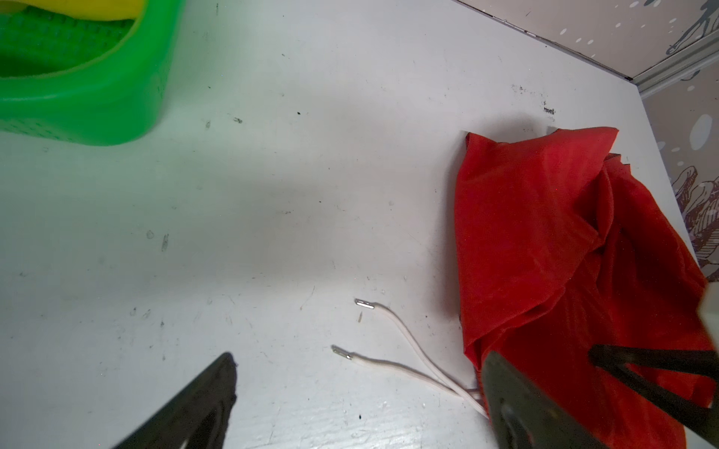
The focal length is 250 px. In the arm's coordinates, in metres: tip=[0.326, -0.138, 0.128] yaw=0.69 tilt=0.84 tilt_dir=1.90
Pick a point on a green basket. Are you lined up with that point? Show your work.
Green basket: at (83, 72)
Going straight down, the gripper lands at: (301, 333)
Gap right in the image ≈ -0.113 m
Gap up in the image ≈ 0.107 m
Image right, in the arm's axes = (cos(yaw), sin(yaw)) = (cos(0.69), sin(0.69)) = (0.771, 0.637)
Image up, in the arm's axes = (-sin(yaw), cos(yaw)) = (-0.637, 0.771)
Move = gap right · image right + gap up · image up = -0.113 · (0.771, 0.637) + 0.107 · (-0.637, 0.771) = (-0.155, 0.011) m
New position = tip + move = (0.326, -0.138) + (-0.155, 0.011) = (0.171, -0.127) m
Length of the move = √((-0.155)² + 0.011²) = 0.155 m
Lined up (within 0.02 m)? 0.155 ≥ 0.02, so no
